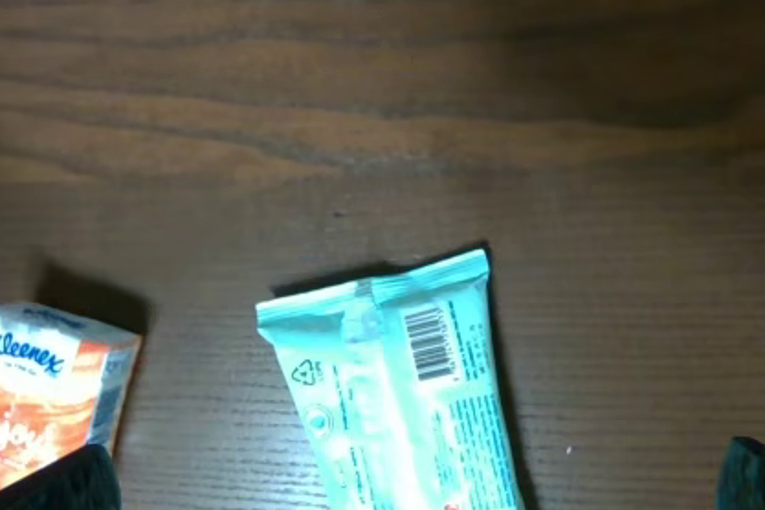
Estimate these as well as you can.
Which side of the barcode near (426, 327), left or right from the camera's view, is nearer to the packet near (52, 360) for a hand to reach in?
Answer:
left
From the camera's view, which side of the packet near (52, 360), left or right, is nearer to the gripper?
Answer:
right
